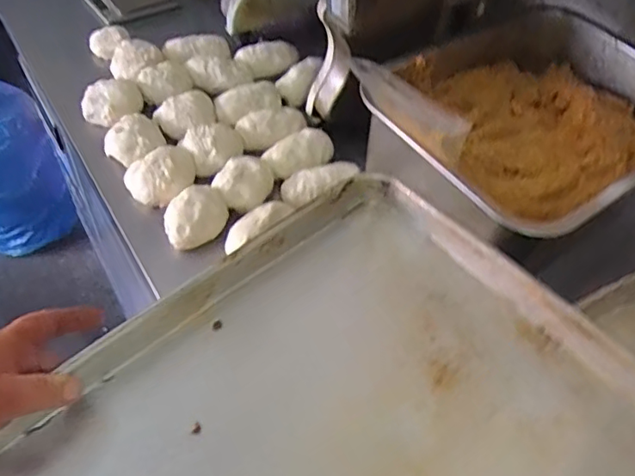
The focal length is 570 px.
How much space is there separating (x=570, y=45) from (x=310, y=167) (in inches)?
14.79

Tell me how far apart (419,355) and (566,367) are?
0.377ft

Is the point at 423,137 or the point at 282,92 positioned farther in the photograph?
the point at 282,92

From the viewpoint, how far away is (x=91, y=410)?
1.272 ft

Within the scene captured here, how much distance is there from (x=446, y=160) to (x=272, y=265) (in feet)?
0.633

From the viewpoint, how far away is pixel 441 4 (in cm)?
69.2

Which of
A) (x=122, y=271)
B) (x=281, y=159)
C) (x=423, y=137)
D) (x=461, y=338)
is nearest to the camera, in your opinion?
(x=461, y=338)

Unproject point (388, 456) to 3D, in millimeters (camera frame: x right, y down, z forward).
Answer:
(47, 146, 378)

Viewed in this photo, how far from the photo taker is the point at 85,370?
388 millimetres

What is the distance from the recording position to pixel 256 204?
25.36 inches

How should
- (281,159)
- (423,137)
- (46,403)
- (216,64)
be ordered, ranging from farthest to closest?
(216,64) > (281,159) > (423,137) > (46,403)

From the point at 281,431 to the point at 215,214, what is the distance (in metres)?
0.301

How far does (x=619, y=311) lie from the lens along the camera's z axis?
19.61 inches

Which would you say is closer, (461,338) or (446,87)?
(461,338)

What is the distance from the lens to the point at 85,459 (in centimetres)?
36.8

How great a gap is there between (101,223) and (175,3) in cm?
48.0

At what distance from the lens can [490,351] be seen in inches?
17.18

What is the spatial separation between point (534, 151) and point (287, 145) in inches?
11.49

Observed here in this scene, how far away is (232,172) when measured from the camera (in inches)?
25.79

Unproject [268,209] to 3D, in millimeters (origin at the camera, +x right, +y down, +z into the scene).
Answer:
(-56, -33, 642)

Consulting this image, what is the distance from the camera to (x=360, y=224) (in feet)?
1.678

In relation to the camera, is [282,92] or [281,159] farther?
[282,92]

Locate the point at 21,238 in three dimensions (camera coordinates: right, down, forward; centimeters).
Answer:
(-77.6, 0.1, 148.4)
